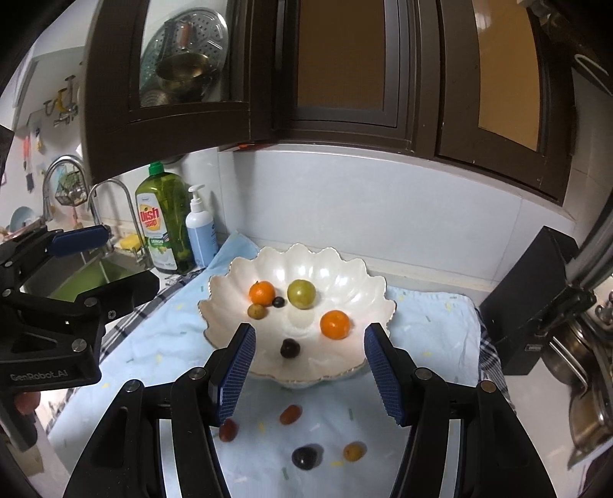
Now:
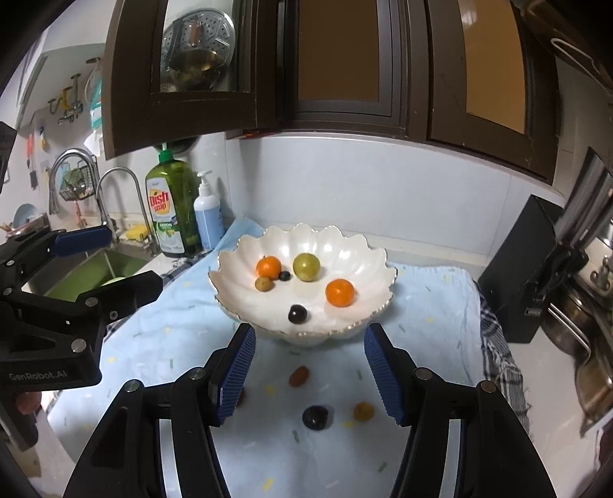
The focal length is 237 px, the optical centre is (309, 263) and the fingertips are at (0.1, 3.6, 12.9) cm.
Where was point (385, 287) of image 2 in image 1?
[383, 320]
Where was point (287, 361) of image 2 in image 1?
[278, 397]
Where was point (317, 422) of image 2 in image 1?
[306, 463]
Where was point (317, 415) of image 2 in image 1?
[306, 456]
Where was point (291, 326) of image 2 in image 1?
[283, 362]
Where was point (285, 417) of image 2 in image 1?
[275, 454]
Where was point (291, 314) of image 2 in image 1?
[283, 349]
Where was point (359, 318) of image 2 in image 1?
[354, 355]
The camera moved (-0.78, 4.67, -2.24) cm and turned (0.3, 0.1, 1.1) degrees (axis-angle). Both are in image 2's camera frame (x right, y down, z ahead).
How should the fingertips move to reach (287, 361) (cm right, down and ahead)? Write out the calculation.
Match in image 1: (278, 397)
Lens distortion: too large to triangulate
Depth by eye ≈ 28.7 cm
Right of the camera ≈ -2.9 cm
Down from the camera ≈ 12.6 cm
Offset = (right, down, depth) - fingertips = (-2.9, 12.6, 28.7) - (0.1, 3.6, 12.9) = (-3.0, 9.0, 15.8) cm
Is that point where the fingertips would close? no
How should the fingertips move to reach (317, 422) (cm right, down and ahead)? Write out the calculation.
Match in image 1: (306, 463)
Lens distortion: too large to triangulate
Depth by eye ≈ 20.1 cm
Right of the camera ≈ 0.8 cm
Down from the camera ≈ 16.2 cm
Offset = (right, down, depth) - fingertips = (0.8, 16.2, 20.1) - (0.1, 3.6, 12.9) = (0.7, 12.6, 7.2) cm
Is that point where the fingertips would close? no
